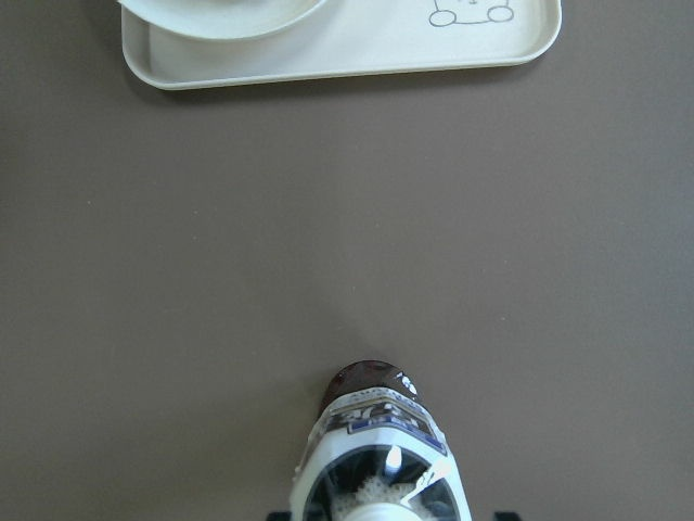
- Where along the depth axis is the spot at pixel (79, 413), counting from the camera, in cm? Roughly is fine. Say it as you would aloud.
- thirty-five centimetres
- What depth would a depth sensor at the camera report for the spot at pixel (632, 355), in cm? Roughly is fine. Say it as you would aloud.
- thirty-four centimetres
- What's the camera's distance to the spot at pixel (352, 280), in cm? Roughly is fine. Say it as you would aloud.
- thirty-five centimetres
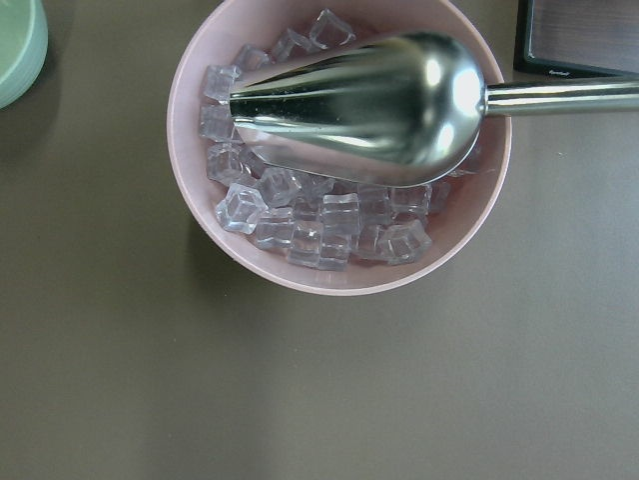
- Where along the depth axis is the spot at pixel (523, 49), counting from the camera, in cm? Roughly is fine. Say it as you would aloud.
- thirty-seven centimetres
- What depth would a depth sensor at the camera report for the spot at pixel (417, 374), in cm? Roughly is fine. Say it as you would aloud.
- thirty-five centimetres
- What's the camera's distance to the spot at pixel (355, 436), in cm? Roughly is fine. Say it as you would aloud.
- thirty-four centimetres
